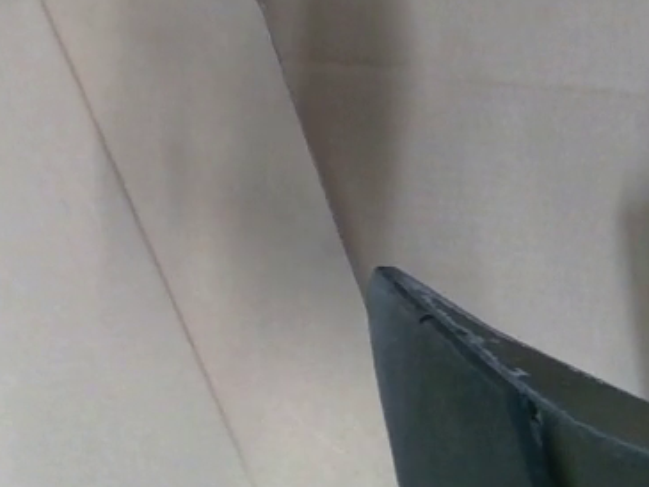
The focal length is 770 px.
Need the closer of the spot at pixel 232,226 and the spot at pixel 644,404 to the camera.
spot at pixel 644,404
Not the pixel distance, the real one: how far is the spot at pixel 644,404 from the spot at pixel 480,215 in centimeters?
11.3
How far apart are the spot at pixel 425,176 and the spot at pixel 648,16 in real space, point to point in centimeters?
6.2
